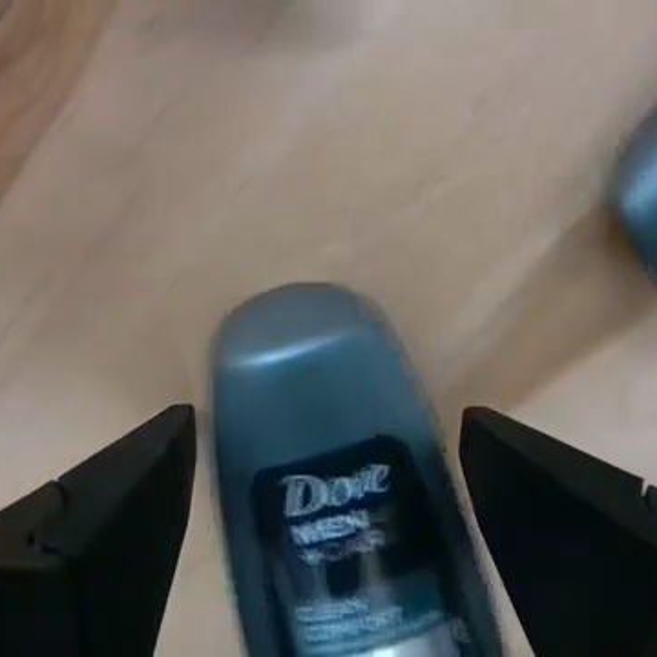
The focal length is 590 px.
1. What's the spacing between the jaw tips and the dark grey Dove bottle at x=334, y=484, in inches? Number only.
0.7
